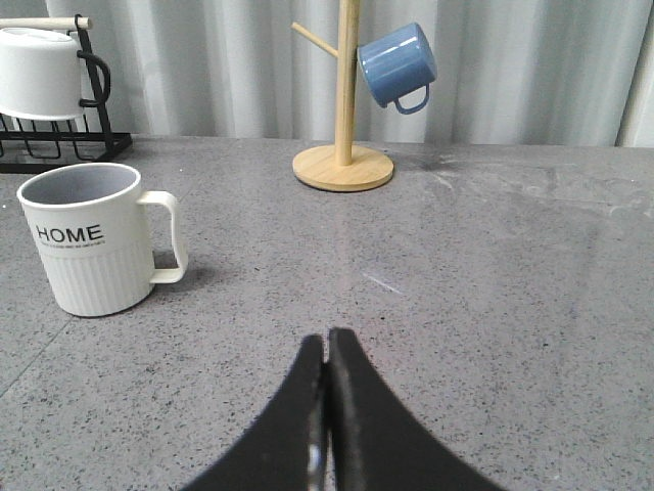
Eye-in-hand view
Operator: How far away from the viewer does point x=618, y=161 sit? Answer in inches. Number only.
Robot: 26
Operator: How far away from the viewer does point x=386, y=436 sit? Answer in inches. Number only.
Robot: 3
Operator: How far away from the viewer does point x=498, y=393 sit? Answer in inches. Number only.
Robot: 12
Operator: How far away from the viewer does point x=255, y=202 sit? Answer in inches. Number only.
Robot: 22
